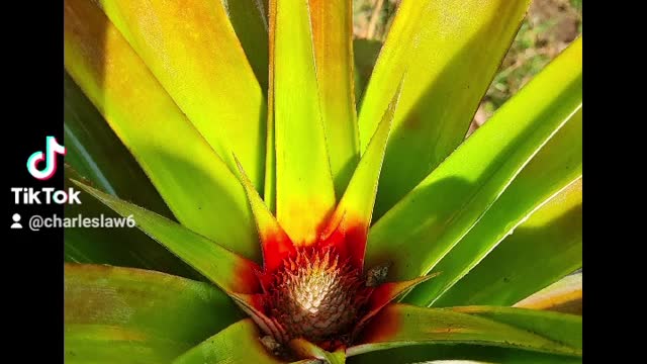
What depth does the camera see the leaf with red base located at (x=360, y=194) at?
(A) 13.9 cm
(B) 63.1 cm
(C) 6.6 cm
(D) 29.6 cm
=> B
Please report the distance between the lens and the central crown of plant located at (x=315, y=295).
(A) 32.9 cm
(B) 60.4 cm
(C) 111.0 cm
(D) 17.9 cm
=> B
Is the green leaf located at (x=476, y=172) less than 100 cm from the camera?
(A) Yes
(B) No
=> A
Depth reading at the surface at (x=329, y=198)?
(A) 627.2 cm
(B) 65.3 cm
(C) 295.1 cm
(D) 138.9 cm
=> B
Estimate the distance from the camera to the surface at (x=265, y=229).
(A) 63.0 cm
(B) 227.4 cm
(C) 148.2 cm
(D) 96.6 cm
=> A
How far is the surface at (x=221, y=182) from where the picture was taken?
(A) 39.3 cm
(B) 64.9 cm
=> B
